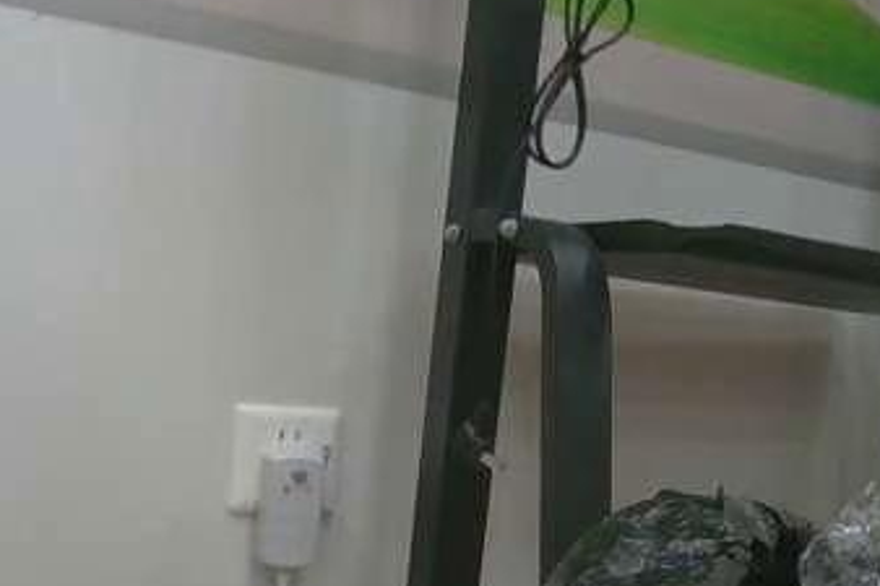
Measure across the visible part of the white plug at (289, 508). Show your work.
Real span ≈ 9.9 cm
Opposite edges: (286, 569), (293, 442)
Span in the image = √((293 - 286)² + (569 - 442)²) = 127 px
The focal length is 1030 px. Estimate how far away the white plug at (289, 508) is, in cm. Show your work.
Depth = focal length · real span / span in the image = 1030 · 9.9 / 127 = 80.3 cm
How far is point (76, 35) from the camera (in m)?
0.698
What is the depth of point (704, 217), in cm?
97.0
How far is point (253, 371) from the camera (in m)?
0.792
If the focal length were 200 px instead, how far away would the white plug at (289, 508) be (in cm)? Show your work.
Depth = focal length · real span / span in the image = 200 · 9.9 / 127 = 15.6 cm
